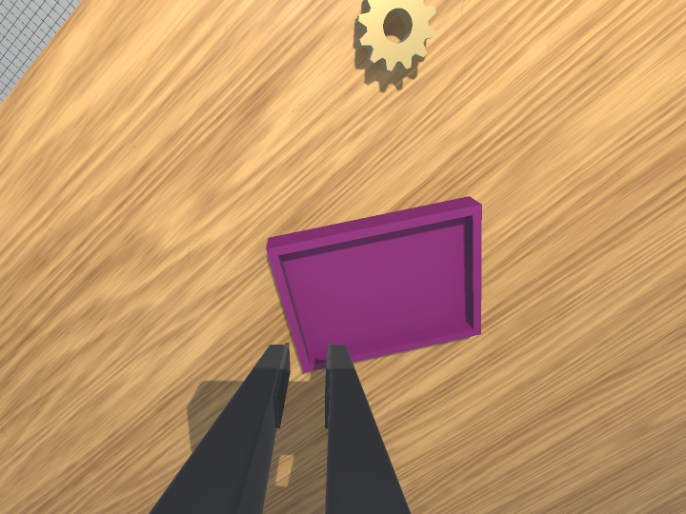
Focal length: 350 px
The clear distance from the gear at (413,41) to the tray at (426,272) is 60 millimetres.
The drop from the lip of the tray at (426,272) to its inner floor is 9 millimetres.
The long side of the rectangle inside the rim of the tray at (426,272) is 91 millimetres.
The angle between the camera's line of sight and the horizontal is 63°.
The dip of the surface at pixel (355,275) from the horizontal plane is 0°.
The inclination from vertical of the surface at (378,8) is 90°.
